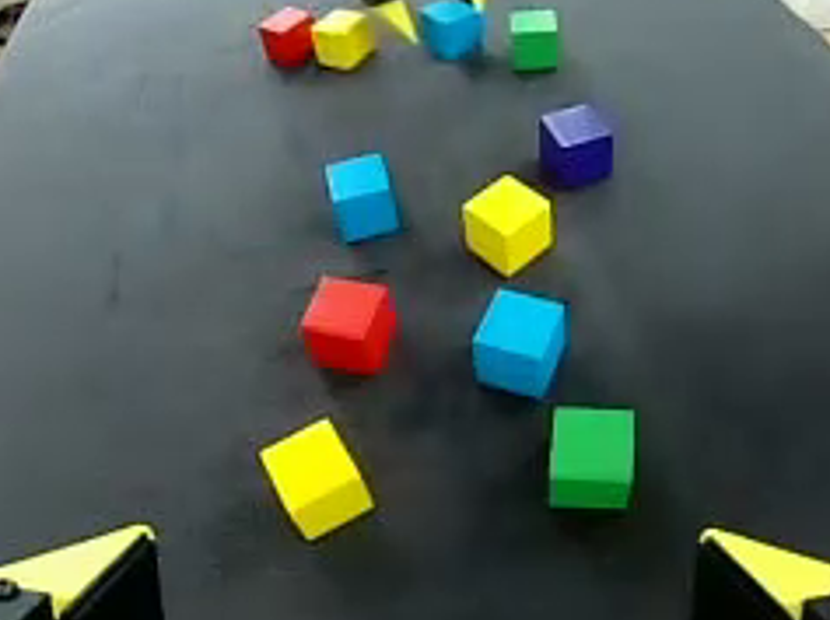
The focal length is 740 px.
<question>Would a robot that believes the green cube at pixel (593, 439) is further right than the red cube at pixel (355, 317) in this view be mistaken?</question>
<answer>no</answer>
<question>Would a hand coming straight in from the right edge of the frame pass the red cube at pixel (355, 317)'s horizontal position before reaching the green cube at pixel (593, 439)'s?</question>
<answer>no</answer>
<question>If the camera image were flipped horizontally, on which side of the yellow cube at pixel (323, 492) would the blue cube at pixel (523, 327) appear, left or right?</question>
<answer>left</answer>
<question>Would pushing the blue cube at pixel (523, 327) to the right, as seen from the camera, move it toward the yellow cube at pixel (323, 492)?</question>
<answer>no</answer>
